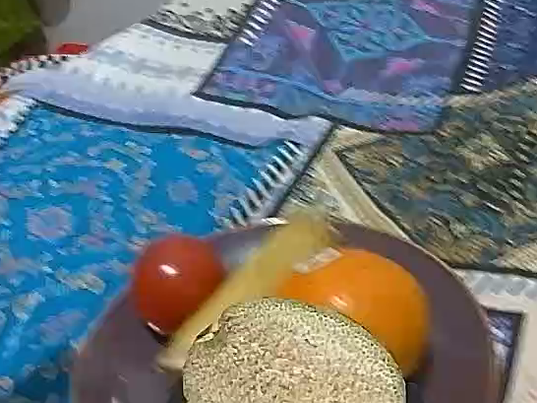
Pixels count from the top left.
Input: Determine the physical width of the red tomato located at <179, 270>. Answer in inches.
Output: 2
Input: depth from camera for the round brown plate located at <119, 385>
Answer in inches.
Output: 11
